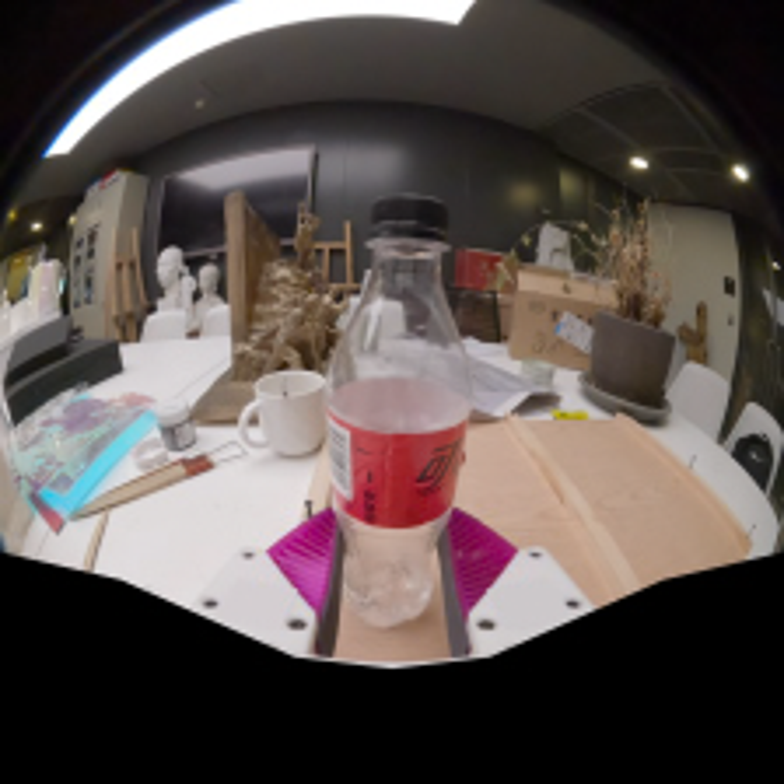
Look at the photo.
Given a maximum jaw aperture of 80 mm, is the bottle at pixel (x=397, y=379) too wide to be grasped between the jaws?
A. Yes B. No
B
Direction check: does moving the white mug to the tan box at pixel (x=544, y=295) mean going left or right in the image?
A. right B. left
A
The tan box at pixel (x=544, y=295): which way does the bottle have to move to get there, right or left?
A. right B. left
A
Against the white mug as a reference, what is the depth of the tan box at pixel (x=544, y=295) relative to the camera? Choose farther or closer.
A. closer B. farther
B
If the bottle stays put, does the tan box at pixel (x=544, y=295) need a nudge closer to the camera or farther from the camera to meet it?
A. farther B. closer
B
